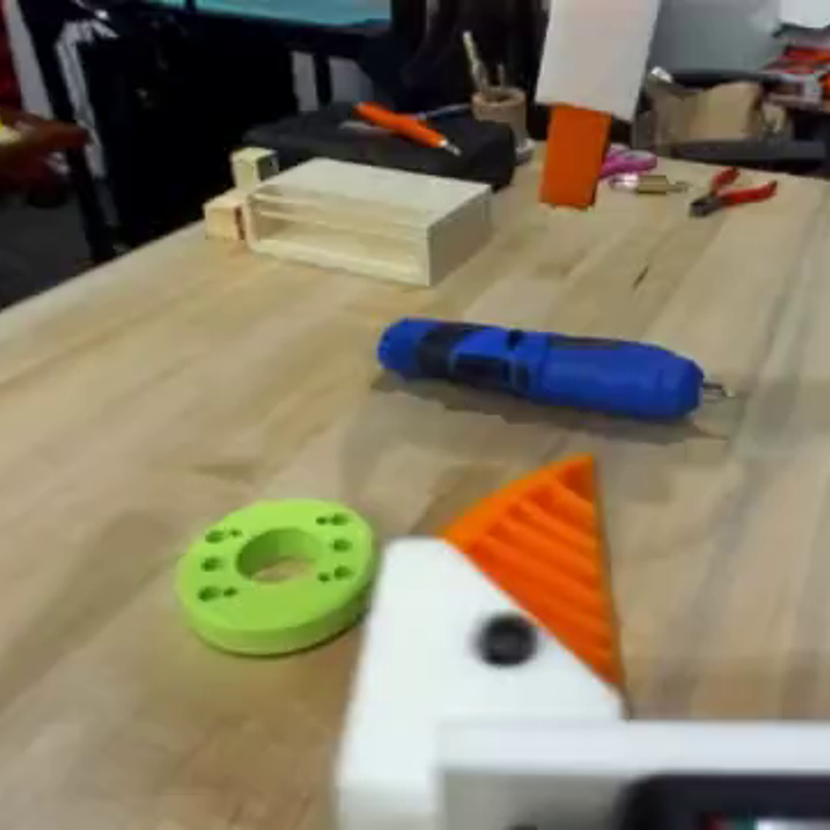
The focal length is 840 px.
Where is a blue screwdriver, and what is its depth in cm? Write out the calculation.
Position in the image: (538, 372)
Endpoints: (378, 341), (704, 390)
Apparent size = sqrt((704 - 378)**2 + (390 - 341)**2) = 330 px
True size ~ 20.8 cm
Depth = focal length * true size / apparent size = 840 * 20.8 / 330 = 52.9 cm
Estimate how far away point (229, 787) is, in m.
0.31
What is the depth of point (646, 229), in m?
0.79
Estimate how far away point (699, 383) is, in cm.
49.4
